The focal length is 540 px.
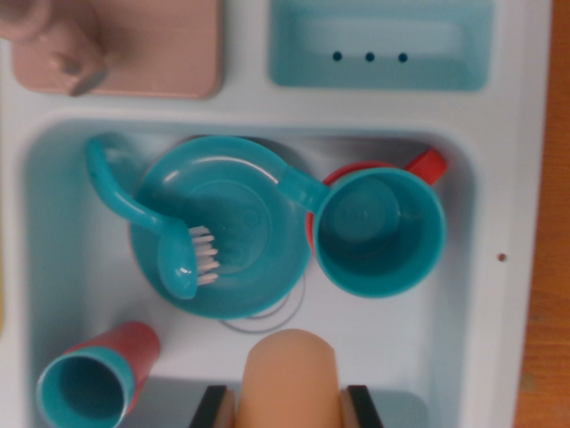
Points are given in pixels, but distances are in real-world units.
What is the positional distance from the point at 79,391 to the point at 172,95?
0.515 feet

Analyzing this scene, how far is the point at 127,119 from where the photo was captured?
0.240m

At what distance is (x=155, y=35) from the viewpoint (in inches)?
8.41

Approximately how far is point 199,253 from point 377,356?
4.68 inches

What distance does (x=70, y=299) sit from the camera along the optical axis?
288mm

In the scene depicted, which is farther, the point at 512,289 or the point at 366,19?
the point at 366,19

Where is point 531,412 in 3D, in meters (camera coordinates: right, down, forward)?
(0.156, 0.124, 0.353)

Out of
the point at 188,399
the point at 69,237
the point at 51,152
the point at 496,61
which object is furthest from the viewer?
the point at 188,399

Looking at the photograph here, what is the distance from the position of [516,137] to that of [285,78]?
104 mm

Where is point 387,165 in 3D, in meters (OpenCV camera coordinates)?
(0.047, -0.026, 0.255)

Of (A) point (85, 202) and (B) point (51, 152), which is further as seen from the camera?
(A) point (85, 202)

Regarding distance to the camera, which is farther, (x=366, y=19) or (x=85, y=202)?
(x=85, y=202)

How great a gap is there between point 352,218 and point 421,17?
10.1 centimetres

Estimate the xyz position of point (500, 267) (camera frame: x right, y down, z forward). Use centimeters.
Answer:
(9.2, 2.0, 23.7)

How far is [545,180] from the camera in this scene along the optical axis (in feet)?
1.084

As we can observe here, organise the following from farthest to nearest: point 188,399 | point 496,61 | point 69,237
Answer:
point 188,399 → point 69,237 → point 496,61

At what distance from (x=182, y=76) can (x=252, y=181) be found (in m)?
0.083

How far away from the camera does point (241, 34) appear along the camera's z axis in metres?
0.229

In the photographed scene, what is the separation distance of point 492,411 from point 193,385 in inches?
6.36

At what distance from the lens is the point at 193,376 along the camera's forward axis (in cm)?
31.4

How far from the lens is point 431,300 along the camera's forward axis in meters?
0.293

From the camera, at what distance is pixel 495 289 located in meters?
0.238

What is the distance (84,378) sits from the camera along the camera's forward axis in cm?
28.0
